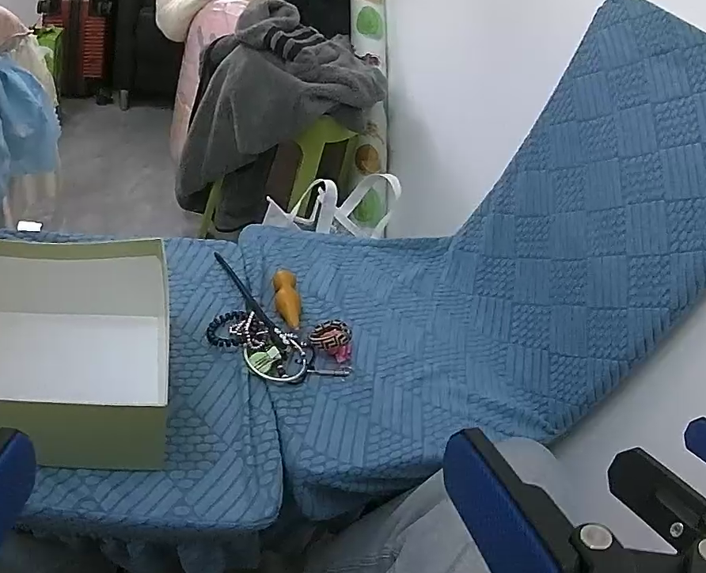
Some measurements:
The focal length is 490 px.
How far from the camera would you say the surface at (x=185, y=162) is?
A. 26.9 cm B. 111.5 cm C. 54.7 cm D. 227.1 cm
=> B.
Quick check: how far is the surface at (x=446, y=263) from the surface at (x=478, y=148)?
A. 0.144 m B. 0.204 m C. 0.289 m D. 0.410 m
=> C.
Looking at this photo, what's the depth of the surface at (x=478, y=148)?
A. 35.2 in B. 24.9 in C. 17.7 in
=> A.
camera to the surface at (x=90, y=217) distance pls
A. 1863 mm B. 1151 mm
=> B.
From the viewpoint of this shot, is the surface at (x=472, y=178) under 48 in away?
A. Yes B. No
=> A.
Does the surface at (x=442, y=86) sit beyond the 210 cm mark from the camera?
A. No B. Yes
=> A.
